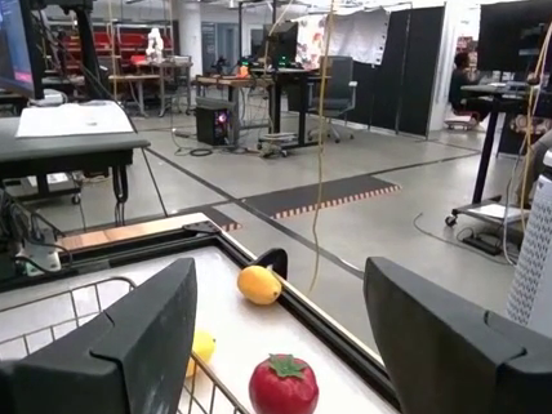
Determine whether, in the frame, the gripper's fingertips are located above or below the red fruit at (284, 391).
above
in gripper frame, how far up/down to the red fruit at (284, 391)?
down: 0.250 meters
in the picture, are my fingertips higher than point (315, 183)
no
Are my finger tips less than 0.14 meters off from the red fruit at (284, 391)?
no
